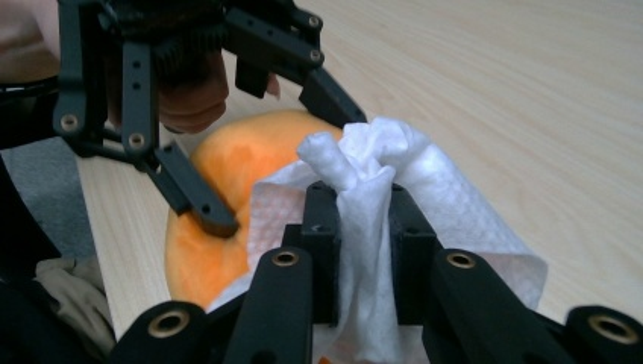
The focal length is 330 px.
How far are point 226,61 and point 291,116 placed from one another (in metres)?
0.236

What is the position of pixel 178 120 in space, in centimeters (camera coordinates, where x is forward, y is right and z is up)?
(18.5, -8.0, 3.4)

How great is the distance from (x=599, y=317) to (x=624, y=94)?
30.9 cm

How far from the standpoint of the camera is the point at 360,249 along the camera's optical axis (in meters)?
0.083

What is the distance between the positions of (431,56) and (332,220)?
0.307 meters

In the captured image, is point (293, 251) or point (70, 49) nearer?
point (293, 251)

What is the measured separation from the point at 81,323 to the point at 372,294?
1.004ft

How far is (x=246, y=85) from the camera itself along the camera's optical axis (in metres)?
0.185

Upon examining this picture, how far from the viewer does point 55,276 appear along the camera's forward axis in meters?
0.316

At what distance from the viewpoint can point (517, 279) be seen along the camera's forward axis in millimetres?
87

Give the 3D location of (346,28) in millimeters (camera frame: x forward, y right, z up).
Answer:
(387, 30, 181)

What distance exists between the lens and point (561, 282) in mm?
175

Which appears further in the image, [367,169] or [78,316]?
[78,316]

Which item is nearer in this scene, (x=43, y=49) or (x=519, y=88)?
(x=43, y=49)

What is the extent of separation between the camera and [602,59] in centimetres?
30.2

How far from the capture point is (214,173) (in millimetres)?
135

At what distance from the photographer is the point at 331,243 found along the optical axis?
72 millimetres
